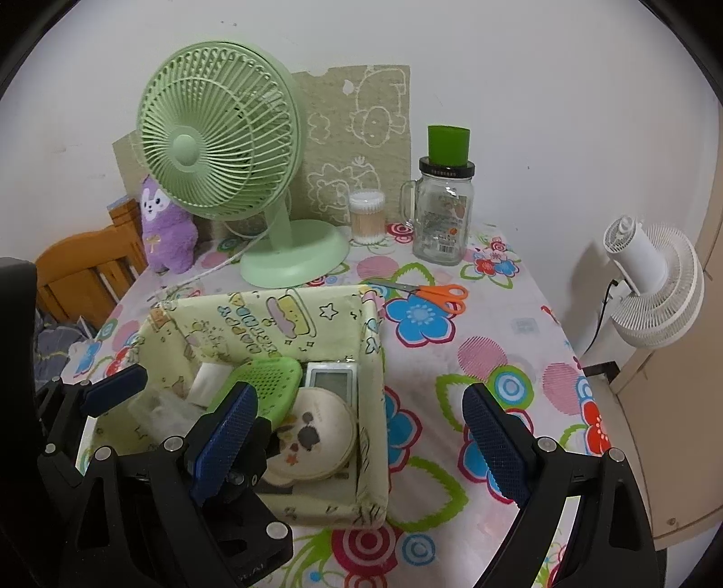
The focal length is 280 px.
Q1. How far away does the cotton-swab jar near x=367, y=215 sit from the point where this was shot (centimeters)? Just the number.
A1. 40

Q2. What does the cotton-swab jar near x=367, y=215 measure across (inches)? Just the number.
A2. 2

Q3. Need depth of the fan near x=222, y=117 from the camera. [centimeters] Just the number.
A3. 18

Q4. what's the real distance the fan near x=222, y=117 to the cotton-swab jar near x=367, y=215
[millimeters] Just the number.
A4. 258

